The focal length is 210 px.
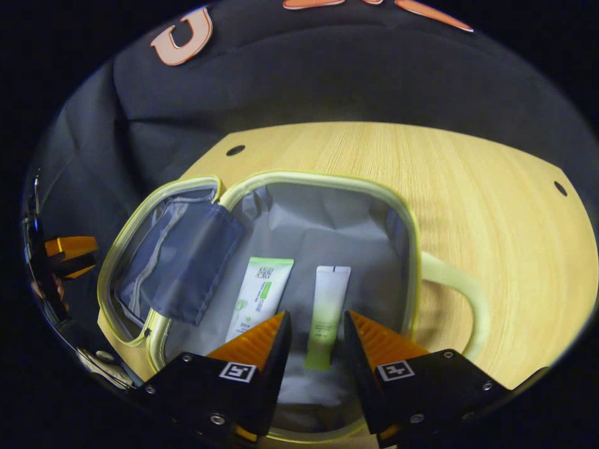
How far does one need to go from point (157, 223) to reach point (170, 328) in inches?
8.86

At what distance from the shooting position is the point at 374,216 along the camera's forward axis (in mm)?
202

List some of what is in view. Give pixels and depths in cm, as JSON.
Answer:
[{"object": "pale green tube", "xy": [327, 312], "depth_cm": 17.3}, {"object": "desk", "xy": [486, 206], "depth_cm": 20.8}]

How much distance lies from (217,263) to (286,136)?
0.368 metres

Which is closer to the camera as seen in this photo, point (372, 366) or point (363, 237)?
point (372, 366)

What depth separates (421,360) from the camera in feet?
0.181

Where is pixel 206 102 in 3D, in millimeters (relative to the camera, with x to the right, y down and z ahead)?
(-275, -397, 430)

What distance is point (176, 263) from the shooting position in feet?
0.598

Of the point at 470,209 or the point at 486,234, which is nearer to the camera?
the point at 486,234

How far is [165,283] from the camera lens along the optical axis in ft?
0.547

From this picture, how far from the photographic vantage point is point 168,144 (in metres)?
0.593

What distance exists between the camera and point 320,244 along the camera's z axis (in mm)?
233

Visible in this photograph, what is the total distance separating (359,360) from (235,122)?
63.3 centimetres

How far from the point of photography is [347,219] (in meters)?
0.226

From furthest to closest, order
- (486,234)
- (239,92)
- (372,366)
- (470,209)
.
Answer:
(239,92), (470,209), (486,234), (372,366)

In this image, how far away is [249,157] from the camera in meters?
0.420

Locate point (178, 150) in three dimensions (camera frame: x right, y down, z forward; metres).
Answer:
(-0.475, -0.325, 0.627)

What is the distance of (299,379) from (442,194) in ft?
1.069
